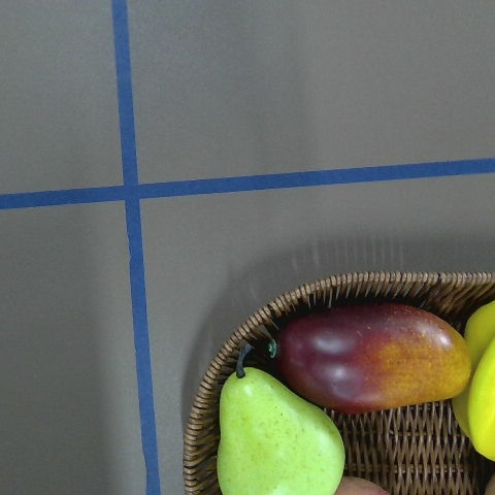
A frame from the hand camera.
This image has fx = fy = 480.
**Can u tell how long the mango at (371, 355) is**
Measured along its longest side, the mango at (371, 355) is about 10.9 cm.

**Checking: how far is the green pear at (274, 437) from the mango at (371, 355)?**
As the crow flies, the green pear at (274, 437) to the mango at (371, 355) is 7.1 cm.

**What's the distance from my viewpoint to the green pear at (274, 437)?**
The camera sees the green pear at (274, 437) at a depth of 26.1 cm.

**Can I get the width of the mango at (371, 355)?**
The estimated width of the mango at (371, 355) is 6.0 cm.

